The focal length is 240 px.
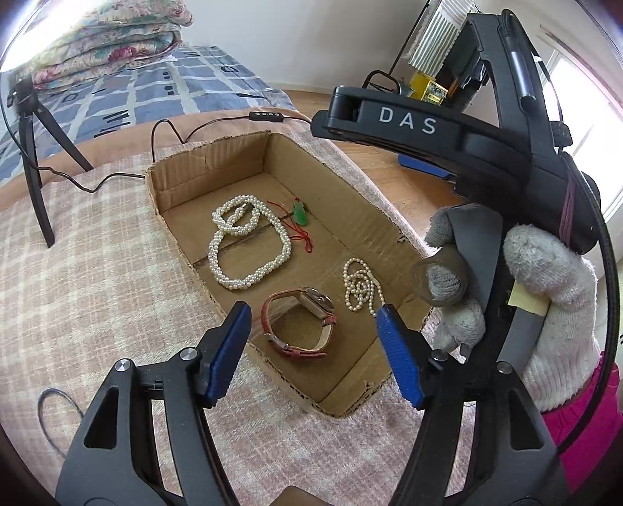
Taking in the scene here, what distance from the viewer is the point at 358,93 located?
0.071 meters

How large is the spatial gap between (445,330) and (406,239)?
0.126 metres

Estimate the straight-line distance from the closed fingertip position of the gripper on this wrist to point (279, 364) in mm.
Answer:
78

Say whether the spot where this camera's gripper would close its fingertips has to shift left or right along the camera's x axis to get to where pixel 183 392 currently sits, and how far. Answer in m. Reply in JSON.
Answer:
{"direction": "left", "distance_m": 0.038}

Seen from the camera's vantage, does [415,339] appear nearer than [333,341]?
Yes

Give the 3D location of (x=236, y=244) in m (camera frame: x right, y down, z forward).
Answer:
(-0.075, -0.002, 0.229)

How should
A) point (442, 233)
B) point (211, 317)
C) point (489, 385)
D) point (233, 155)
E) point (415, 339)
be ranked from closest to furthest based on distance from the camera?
point (489, 385)
point (415, 339)
point (442, 233)
point (211, 317)
point (233, 155)

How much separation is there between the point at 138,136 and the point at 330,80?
176.9 cm

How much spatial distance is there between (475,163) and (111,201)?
0.326 metres

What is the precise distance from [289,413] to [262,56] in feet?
5.594

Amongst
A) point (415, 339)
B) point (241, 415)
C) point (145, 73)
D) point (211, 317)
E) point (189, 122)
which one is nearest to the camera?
point (415, 339)

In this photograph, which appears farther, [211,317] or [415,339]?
[211,317]

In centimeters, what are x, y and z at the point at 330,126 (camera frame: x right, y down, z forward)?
(0.7, -4.3, 7.8)

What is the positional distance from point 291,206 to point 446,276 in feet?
0.696

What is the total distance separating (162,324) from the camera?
0.538 feet

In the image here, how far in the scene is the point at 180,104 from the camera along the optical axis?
1.320 ft

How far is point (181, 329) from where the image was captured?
0.168 metres

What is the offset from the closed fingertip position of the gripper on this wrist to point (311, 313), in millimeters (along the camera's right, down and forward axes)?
(-1, 26, 78)

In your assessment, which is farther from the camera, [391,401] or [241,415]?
[391,401]

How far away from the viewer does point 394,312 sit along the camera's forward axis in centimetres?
10.2

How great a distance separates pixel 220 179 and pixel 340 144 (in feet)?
3.356

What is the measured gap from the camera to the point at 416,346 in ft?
0.263

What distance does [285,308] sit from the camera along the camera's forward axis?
0.205 m

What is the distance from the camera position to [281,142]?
0.272 m

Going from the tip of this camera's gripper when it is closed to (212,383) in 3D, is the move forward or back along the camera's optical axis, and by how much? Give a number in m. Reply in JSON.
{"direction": "back", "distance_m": 0.067}

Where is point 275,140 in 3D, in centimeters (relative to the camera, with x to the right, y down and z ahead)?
(-4.5, -13.0, 27.4)

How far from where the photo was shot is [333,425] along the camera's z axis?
159 mm
